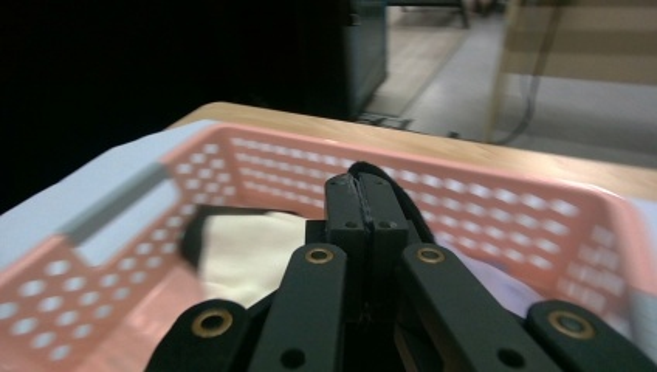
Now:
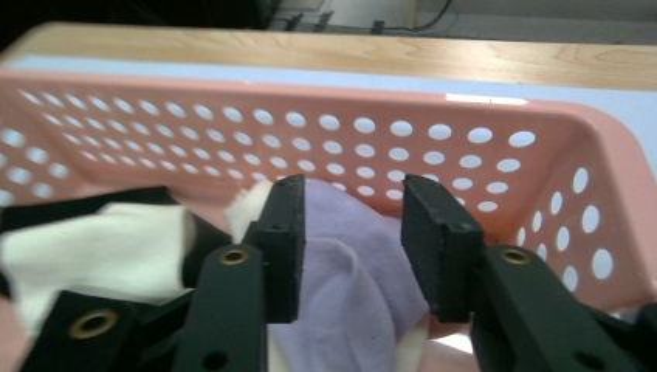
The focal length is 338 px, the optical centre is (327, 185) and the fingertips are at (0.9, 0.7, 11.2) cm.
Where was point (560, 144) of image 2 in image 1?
[591, 214]
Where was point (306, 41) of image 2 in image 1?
[402, 135]
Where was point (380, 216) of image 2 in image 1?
[467, 257]
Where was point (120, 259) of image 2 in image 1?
[272, 245]
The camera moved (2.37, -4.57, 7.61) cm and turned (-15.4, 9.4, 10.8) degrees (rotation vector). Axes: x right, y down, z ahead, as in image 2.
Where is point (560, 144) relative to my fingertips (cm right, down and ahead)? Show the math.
In image 1: (591, 214)
Lens distortion: small
With the camera's turn undone = (591, 214) rotated by (15.4, -9.4, -10.8) degrees = (510, 83)
Disparity in y = 83 - 144 = -61 px
Pixels from centre = 83 - 185 = -102 px
Depth = (focal length * move down - pixels from centre * move ahead) / disparity = (338 * (-4.57) - (-102) * 7.61) / (-61) = (-1544.66 - (-776.22)) / (-61) = -768.44 / (-61) = 12.6 cm
Right of the camera = (x - centre x) * depth / focal length = (560 - 327) * 12.6 / 338 = 8.7 cm
Down from the camera = (y - centre y) * depth / focal length = (144 - 185) * 12.6 / 338 = -1.5 cm
Offset = (right, down, depth) - fingertips = (8.7, -1.5, 12.6) - (0.9, 0.7, 11.2) = (7.8, -2.2, 1.4) cm
Would closing now pinch that exact spot? no
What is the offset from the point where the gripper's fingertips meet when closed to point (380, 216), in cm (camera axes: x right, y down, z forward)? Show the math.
In image 1: (467, 257)
Lens distortion: small
With the camera's turn undone = (467, 257) rotated by (15.4, -9.4, -10.8) degrees = (406, 143)
Disparity in y = 143 - 216 = -73 px
Pixels from centre = 143 - 185 = -42 px
Depth = (focal length * move down - pixels from centre * move ahead) / disparity = (338 * (-4.57) - (-42) * 7.61) / (-73) = (-1544.66 - (-319.62)) / (-73) = -1225.04 / (-73) = 16.8 cm
Right of the camera = (x - centre x) * depth / focal length = (380 - 327) * 16.8 / 338 = 2.6 cm
Down from the camera = (y - centre y) * depth / focal length = (216 - 185) * 16.8 / 338 = 1.5 cm
Offset = (right, down, depth) - fingertips = (2.6, 1.5, 16.8) - (0.9, 0.7, 11.2) = (1.7, 0.8, 5.6) cm
Would closing now pinch that exact spot? no
